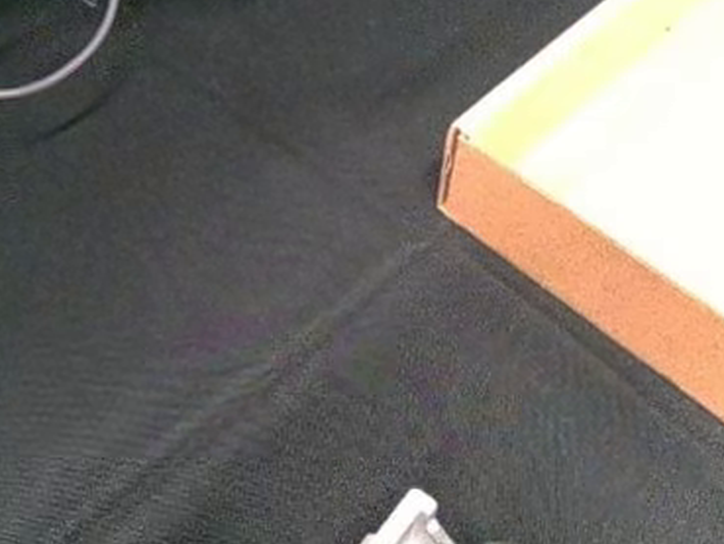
Pixel (626, 484) sits 8.7 inches from the camera.
From where the picture was taken, pixel (122, 513) is about 8.1 inches away.
The nearer to the camera, of pixel (568, 189) and pixel (85, 403), is pixel (85, 403).
Seen from the camera, pixel (46, 122) lies at a depth of 11.1 inches.
The distance of pixel (568, 189) from pixel (122, 513) is about 7.1 inches.
The depth of pixel (536, 277) is 10.0 inches.
The actual distance between pixel (85, 403) and pixel (536, 277) is close to 5.8 inches.
Looking through the camera, pixel (475, 421) is about 9.0 inches away.
